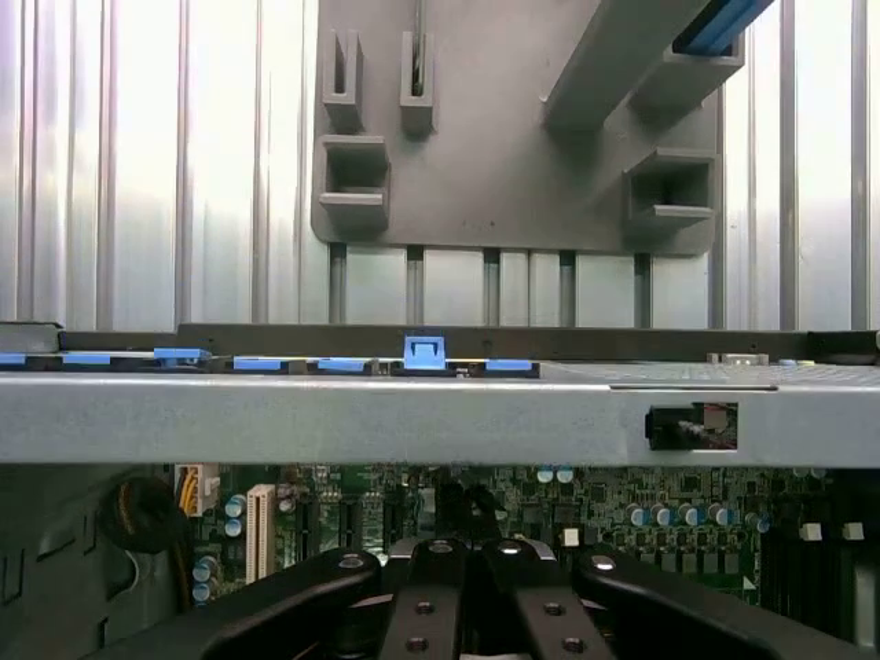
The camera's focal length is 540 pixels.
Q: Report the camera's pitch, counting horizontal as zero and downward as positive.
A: Roughly 87 deg.
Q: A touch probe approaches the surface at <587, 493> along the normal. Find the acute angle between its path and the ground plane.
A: Roughly 86 deg.
